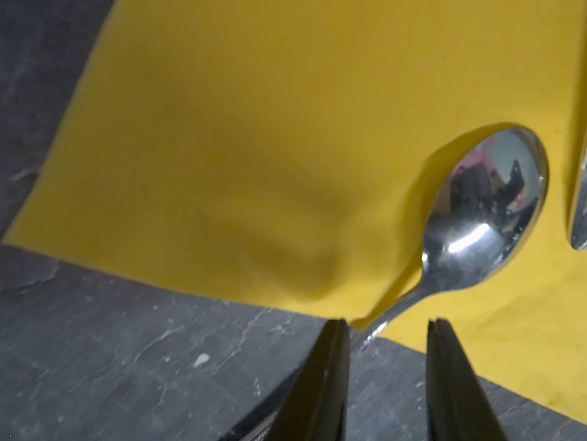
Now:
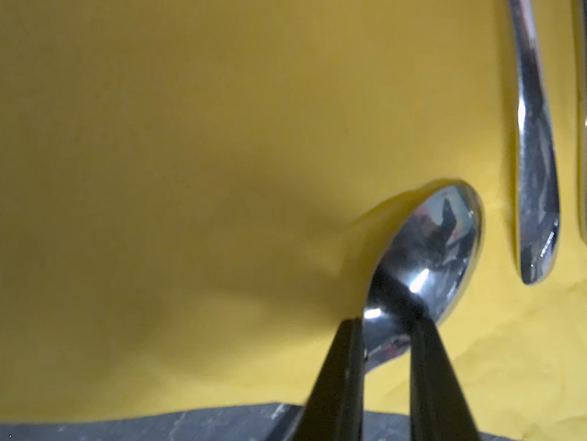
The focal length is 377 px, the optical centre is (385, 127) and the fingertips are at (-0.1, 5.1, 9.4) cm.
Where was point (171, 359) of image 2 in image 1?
[260, 255]
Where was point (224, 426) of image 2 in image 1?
[290, 336]
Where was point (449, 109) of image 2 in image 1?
[533, 57]
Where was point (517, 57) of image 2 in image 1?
out of view
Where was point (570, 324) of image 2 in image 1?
out of view
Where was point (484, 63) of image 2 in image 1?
[571, 17]
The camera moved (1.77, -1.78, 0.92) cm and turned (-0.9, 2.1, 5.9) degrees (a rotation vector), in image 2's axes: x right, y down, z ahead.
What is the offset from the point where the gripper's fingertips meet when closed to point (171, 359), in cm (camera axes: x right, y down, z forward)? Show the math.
Match in image 1: (260, 255)
Lens distortion: small
Without the rotation = (260, 255) rotated by (0.9, -2.1, -5.9) degrees = (259, 263)
Disparity in y = 263 − 359 = -96 px
Pixels from centre = 263 − 127 = 136 px
Depth = (focal length × move down − pixels from centre × move ahead) ÷ disparity = (377 × (-1.78) − 136 × 0.92) ÷ (-96) = (-671.06 − 125.12) ÷ (-96) = -796.18 ÷ (-96) = 8.3 cm
Right of the camera ≈ -4.7 cm
Down from the camera ≈ 4.8 cm
Offset = (right, down, depth) − fingertips = (-4.7, 4.8, 8.3) − (-0.1, 5.1, 9.4) = (-4.6, -0.3, -1.1) cm
Is that point where the fingertips would close? maybe
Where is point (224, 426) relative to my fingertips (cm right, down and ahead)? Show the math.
Match in image 1: (290, 336)
Lens distortion: small
Without the rotation = (290, 336) rotated by (0.9, -2.1, -5.9) degrees = (298, 339)
Disparity in y = 339 − 426 = -87 px
Pixels from centre = 339 − 127 = 212 px
Depth = (focal length × move down − pixels from centre × move ahead) ÷ disparity = (377 × (-1.78) − 212 × 0.92) ÷ (-87) = (-671.06 − 195.04) ÷ (-87) = -866.1 ÷ (-87) = 10.0 cm
Right of the camera ≈ -4.3 cm
Down from the camera ≈ 7.4 cm
Offset = (right, down, depth) − fingertips = (-4.3, 7.4, 10.0) − (-0.1, 5.1, 9.4) = (-4.2, 2.3, 0.6) cm
Is that point where the fingertips would close? no
